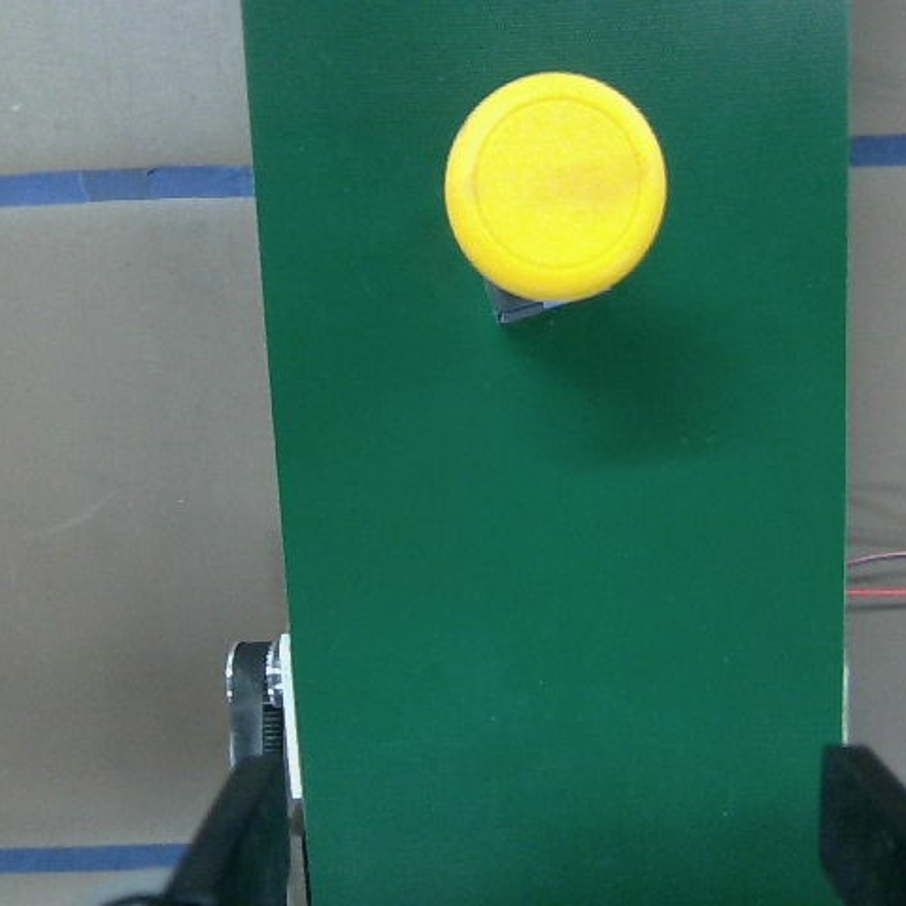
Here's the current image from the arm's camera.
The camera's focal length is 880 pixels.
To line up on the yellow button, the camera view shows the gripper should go up.
